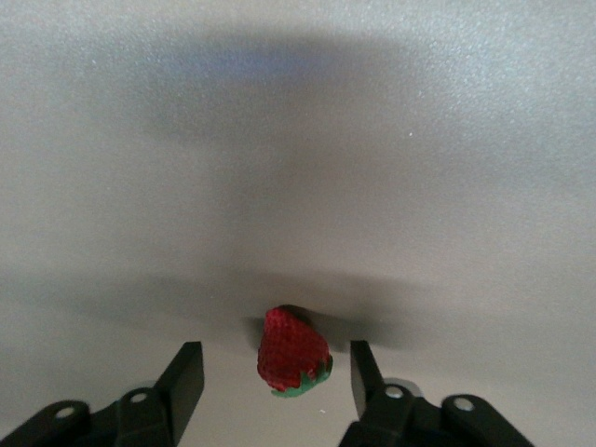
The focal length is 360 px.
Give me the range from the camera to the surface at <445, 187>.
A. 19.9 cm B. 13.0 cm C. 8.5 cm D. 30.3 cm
B
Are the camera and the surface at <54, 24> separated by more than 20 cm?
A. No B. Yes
A
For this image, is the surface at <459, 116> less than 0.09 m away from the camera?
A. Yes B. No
B
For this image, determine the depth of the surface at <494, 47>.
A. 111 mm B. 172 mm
A
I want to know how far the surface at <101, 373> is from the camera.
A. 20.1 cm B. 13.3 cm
A
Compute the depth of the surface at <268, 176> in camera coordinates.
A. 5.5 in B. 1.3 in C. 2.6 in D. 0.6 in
A
